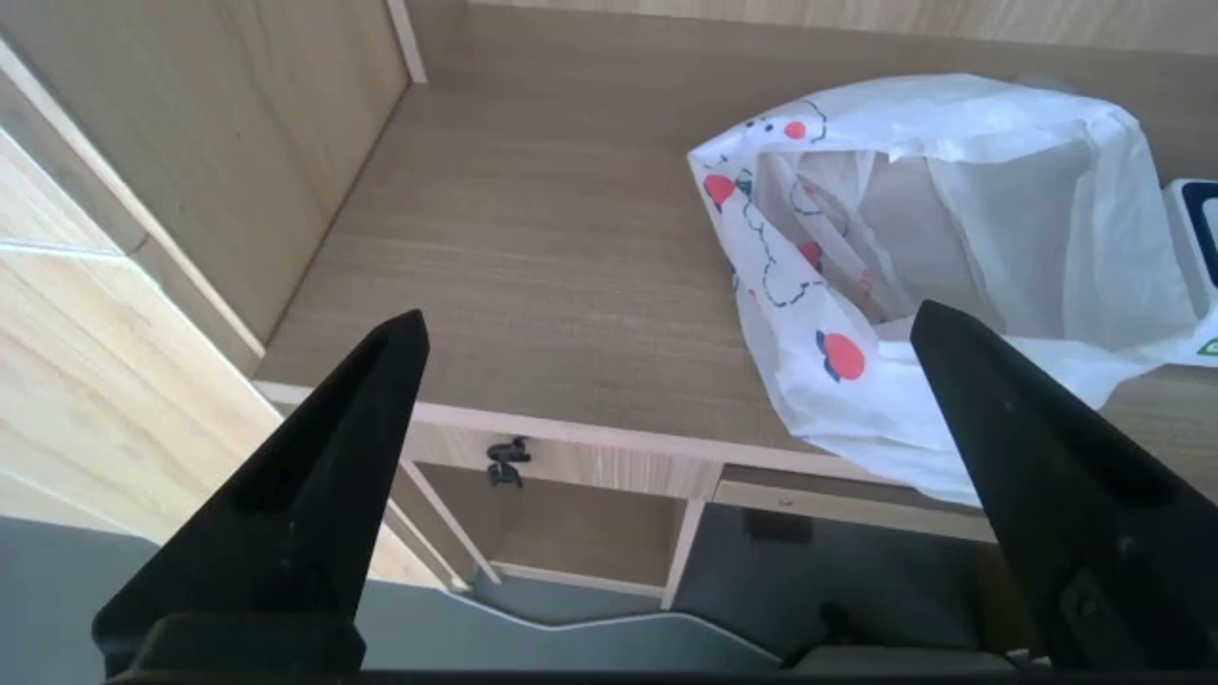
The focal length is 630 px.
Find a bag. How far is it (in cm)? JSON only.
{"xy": [952, 248], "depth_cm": 46.6}
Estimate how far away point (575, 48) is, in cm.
61.6
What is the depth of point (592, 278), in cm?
45.5
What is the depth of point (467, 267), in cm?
45.9
